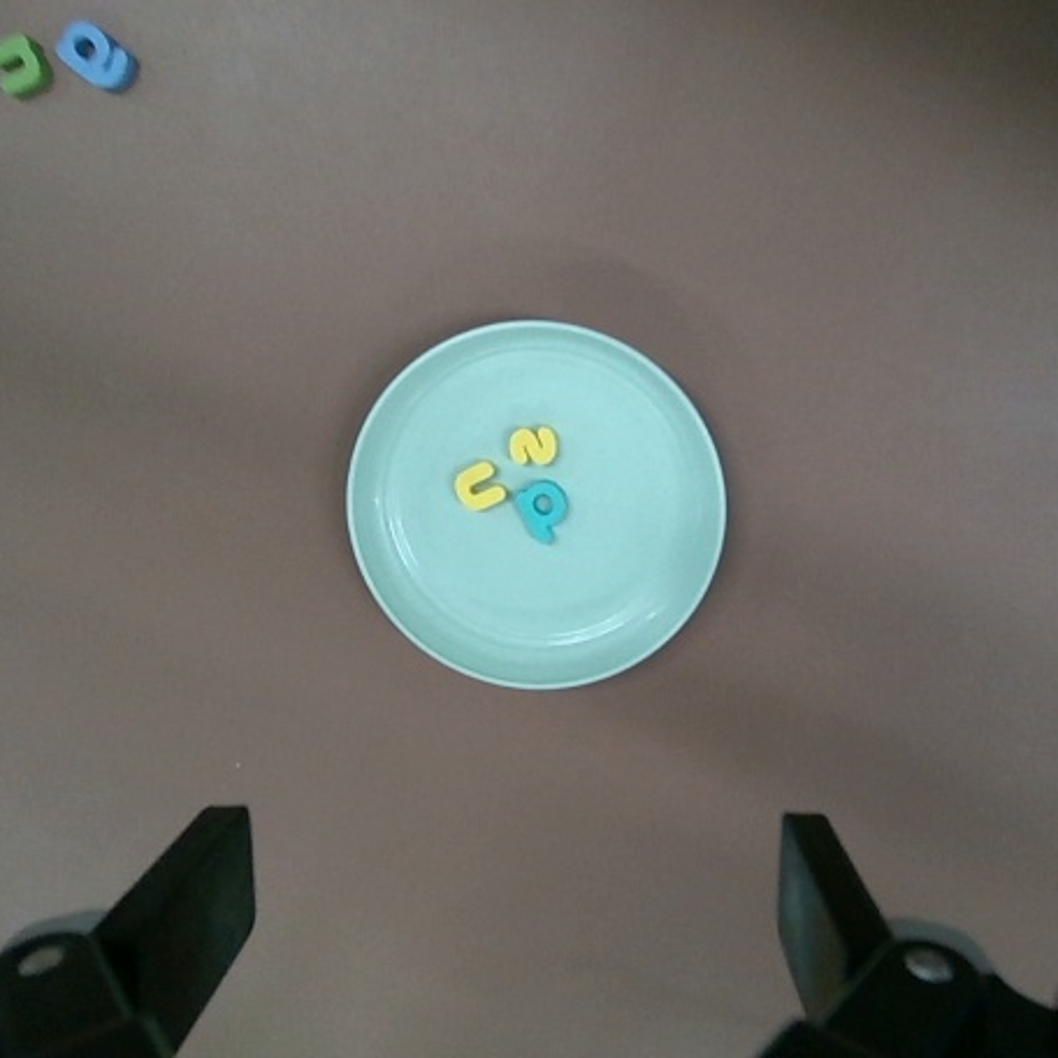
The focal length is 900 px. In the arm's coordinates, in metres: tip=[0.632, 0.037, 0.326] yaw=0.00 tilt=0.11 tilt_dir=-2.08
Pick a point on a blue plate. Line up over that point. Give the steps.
Blue plate: pixel (548, 588)
Spot straight below the gripper: (590, 485)
Error right in the image ≈ -0.024 m
Error up in the image ≈ -0.058 m
Image right, in the arm's axes = (cos(yaw), sin(yaw)) = (cos(0.00), sin(0.00)) = (1.000, 0.000)
Image up, in the arm's axes = (-sin(yaw), cos(yaw)) = (0.000, 1.000)
Move = error right · image right + error up · image up = -0.024 · (1.000, 0.000) + (-0.058) · (0.000, 1.000) = (-0.024, -0.058) m
Goal = tip + move = (0.632, 0.037) + (-0.024, -0.058) = (0.608, -0.021) m
Length of the move = √((-0.024)² + (-0.058)²) = 0.063 m
Lined up to begin with (within 0.02 m)? 0.063 ≥ 0.02, so no
